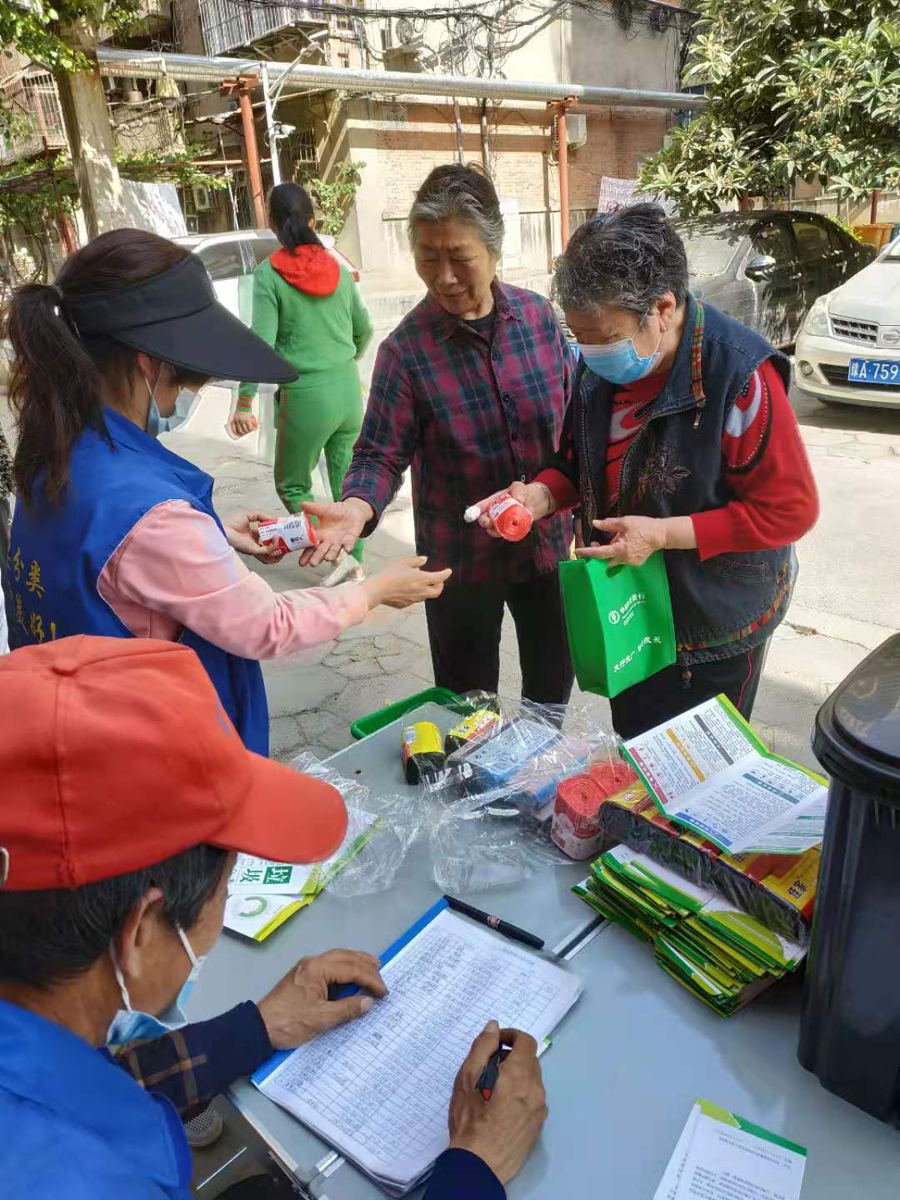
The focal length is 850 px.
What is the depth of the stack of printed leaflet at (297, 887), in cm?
139.7
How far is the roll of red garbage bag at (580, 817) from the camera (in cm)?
137.6
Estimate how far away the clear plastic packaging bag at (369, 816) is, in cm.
149.7
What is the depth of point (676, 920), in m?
1.13
